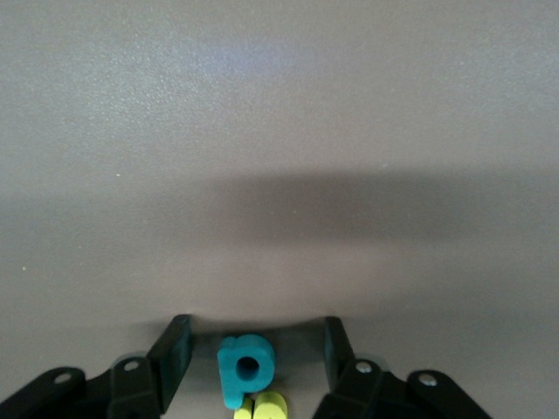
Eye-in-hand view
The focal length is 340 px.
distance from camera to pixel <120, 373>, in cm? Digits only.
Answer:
10.9
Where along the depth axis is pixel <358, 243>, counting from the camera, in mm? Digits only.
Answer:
146
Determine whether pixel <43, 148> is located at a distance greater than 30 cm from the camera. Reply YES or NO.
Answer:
NO.
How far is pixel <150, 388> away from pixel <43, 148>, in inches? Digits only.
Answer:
4.2
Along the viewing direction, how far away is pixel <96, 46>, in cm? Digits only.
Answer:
13.3
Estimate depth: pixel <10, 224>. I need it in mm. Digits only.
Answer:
146
